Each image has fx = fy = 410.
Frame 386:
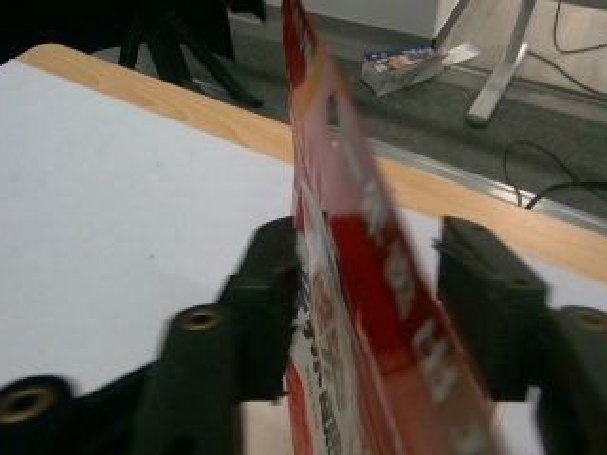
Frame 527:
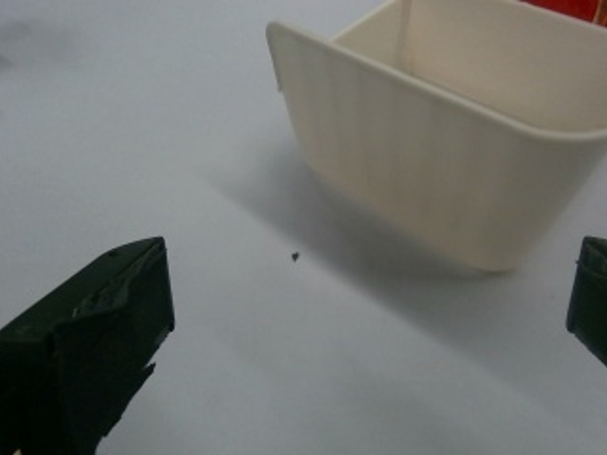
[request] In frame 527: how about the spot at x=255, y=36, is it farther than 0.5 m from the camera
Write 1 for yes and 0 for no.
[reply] 0
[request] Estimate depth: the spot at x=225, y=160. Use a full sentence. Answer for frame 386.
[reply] The camera is separated from the spot at x=225, y=160 by 0.38 m.
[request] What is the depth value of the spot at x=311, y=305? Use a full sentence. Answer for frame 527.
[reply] The distance from the camera to the spot at x=311, y=305 is 0.19 m.
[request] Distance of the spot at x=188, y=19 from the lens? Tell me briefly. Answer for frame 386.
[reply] The spot at x=188, y=19 sits 1.35 m from the camera.
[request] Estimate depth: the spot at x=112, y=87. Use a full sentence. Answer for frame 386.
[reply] Measured from the camera, the spot at x=112, y=87 is 0.49 m away.
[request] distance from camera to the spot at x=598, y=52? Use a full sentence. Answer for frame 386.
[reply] The z-distance from the camera to the spot at x=598, y=52 is 1.44 m.
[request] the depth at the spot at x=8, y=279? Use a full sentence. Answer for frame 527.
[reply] The spot at x=8, y=279 appears at a camera distance of 0.22 m.
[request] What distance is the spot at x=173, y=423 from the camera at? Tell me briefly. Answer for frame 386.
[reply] The scene depth at the spot at x=173, y=423 is 0.05 m.
